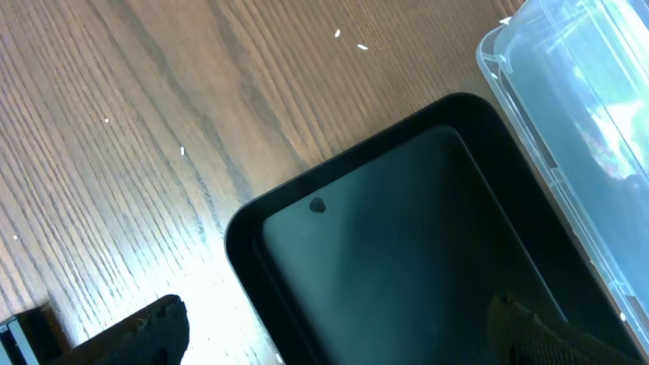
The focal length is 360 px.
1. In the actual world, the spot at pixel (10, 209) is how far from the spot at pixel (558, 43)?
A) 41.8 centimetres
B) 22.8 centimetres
A) 41.8 centimetres
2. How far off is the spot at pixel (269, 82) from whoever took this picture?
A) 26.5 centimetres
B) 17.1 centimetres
A) 26.5 centimetres
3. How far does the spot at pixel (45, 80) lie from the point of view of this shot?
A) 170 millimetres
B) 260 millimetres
B) 260 millimetres
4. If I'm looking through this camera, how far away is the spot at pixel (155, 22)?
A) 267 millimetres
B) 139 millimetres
A) 267 millimetres
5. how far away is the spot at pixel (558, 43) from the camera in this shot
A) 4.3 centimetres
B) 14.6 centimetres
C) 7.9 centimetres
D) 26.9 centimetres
D) 26.9 centimetres
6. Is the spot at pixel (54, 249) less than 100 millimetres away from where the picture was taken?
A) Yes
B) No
B) No
